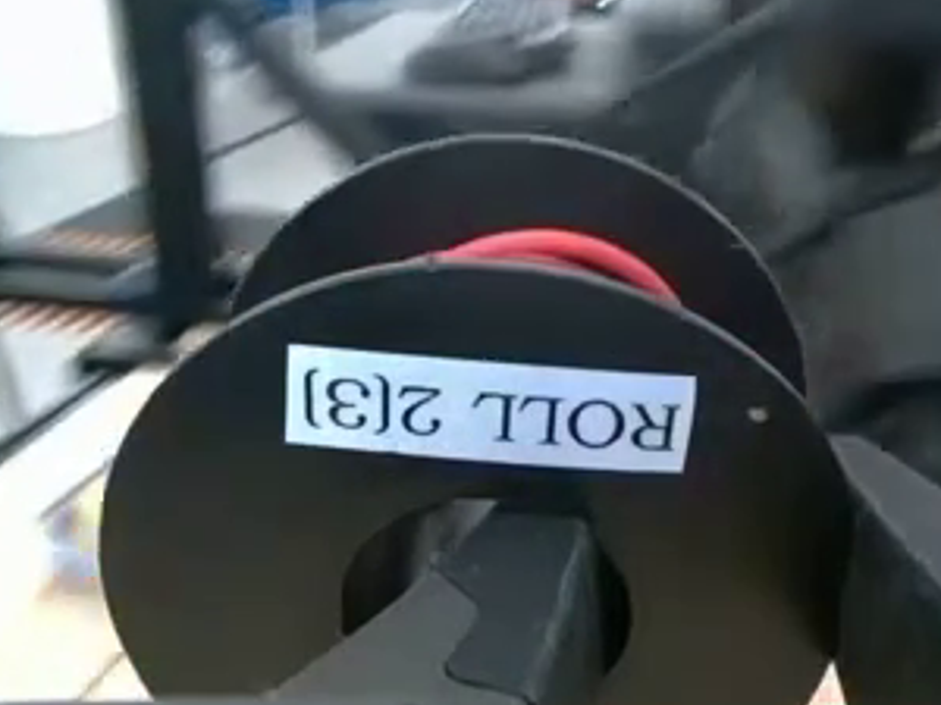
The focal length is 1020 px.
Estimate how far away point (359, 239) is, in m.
0.107
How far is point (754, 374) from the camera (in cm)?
8.6
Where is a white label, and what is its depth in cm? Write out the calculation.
Pixel: (403, 405)
Opposite edges: (289, 395), (692, 428)
Size in pixels = sqrt((692 - 289)^2 + (428 - 395)^2) = 404 px
Real size ≈ 3.4 cm
Distance = focal length * real size / size in pixels = 1020 * 3.4 / 404 = 8.6 cm
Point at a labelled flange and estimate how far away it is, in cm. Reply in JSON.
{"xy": [453, 189], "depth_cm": 10.7}
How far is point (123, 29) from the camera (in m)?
0.585
